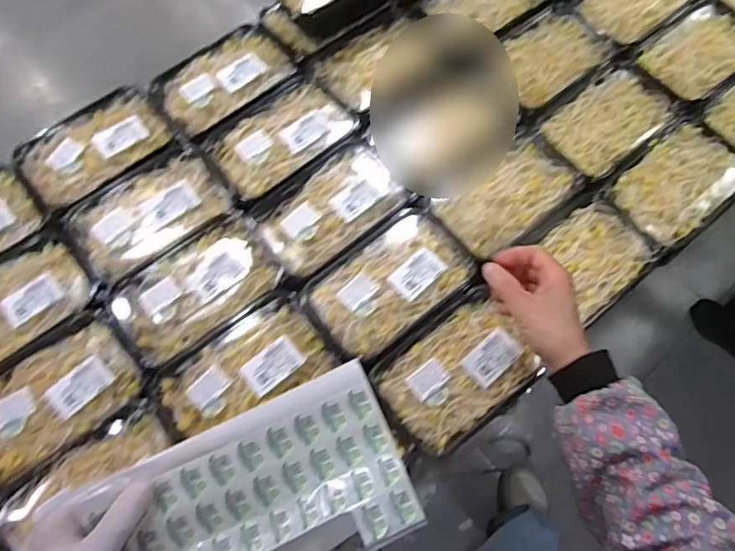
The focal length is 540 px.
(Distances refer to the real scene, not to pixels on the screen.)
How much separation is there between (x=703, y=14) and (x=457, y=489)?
1.174 metres

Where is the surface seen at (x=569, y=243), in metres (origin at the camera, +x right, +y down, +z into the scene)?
(0.242, -0.038, 0.617)

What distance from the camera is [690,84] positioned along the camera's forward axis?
0.700 m

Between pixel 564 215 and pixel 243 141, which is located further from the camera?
pixel 243 141

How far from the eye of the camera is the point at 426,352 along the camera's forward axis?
58.9cm

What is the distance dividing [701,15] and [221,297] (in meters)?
0.769

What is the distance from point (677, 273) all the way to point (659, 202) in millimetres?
1163

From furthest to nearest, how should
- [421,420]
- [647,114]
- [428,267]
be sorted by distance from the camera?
1. [647,114]
2. [428,267]
3. [421,420]

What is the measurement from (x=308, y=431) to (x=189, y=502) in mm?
92

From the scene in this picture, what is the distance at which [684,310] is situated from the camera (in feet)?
4.864

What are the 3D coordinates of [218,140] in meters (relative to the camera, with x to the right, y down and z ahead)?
(-0.187, -0.173, 0.732)

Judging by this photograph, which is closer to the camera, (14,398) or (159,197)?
(14,398)

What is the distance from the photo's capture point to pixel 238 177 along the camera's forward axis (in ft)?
2.308

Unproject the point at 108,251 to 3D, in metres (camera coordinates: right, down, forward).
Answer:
(-0.298, -0.026, 0.675)

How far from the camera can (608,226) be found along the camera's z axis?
622 millimetres

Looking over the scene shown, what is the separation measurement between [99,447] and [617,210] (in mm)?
630

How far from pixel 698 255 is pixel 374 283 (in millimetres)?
1445

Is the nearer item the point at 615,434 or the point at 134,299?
the point at 615,434

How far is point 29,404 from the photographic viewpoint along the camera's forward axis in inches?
23.97

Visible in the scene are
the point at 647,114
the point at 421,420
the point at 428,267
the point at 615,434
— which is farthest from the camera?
the point at 647,114

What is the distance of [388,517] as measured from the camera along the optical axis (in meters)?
0.362

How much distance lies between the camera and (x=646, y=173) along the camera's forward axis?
2.107 ft

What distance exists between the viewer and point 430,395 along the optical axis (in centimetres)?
56.6
